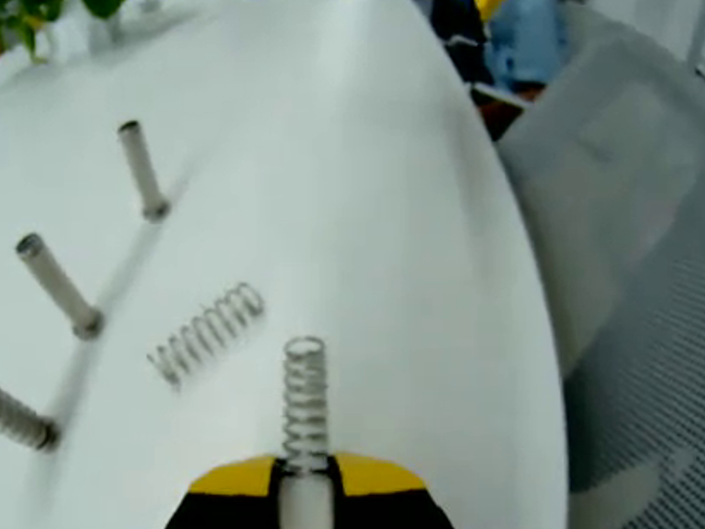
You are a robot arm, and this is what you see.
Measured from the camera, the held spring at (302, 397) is 13.0 centimeters away.
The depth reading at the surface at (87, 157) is 21.5 centimeters.
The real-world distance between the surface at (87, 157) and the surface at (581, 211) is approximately 34.9 centimeters.
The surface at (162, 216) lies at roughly 18.2 centimeters from the camera.
